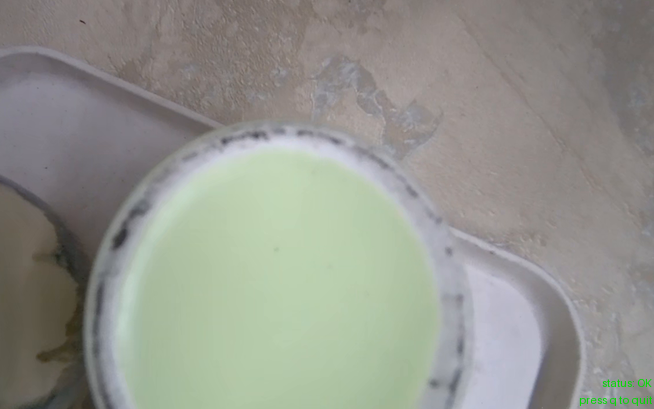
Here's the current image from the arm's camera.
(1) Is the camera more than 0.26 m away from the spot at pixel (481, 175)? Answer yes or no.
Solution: No
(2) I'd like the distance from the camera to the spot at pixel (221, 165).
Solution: Close to 0.054 m.
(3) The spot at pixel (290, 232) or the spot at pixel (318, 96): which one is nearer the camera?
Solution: The spot at pixel (290, 232), by the look of it.
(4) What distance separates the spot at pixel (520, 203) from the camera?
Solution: I'd estimate 0.177 m.
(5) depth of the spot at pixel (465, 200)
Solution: 0.173 m or so.
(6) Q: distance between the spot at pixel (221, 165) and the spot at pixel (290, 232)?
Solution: Around 0.013 m, point to point.
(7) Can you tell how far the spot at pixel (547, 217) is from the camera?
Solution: The camera is 0.178 m from the spot at pixel (547, 217).
